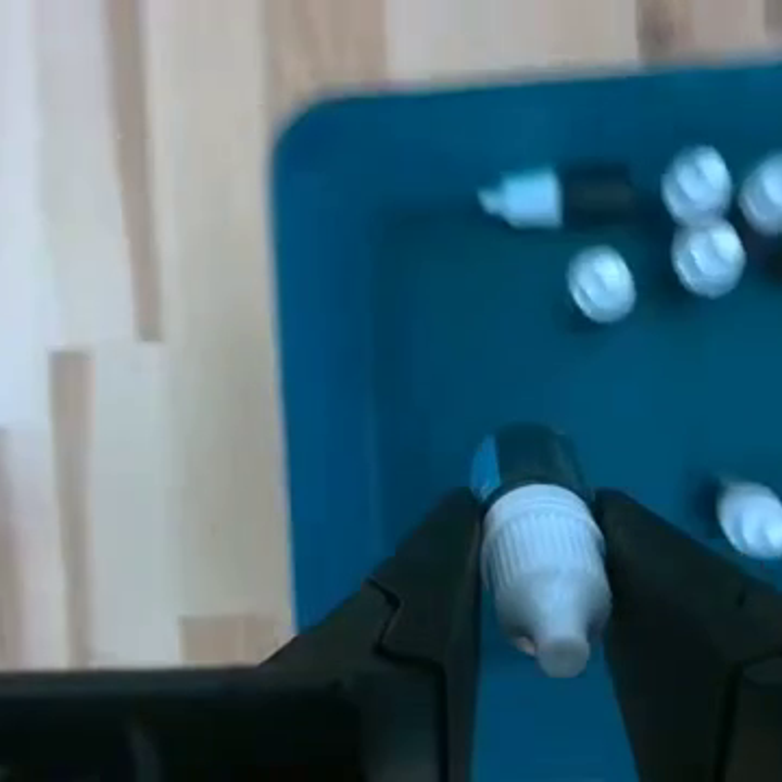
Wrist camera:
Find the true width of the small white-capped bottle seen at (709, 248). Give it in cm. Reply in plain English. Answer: I'd say 2.0 cm.
